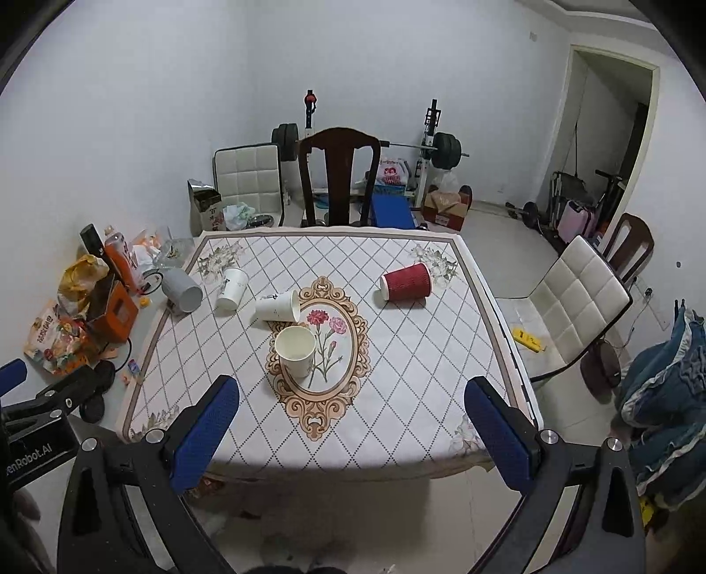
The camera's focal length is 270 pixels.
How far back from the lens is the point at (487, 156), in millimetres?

about 2280 millimetres

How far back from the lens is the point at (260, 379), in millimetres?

about 518 millimetres

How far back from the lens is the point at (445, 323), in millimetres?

about 639 millimetres

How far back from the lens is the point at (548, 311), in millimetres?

about 1005 millimetres

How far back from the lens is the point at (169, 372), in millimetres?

about 501 millimetres

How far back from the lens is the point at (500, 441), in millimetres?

about 81 millimetres

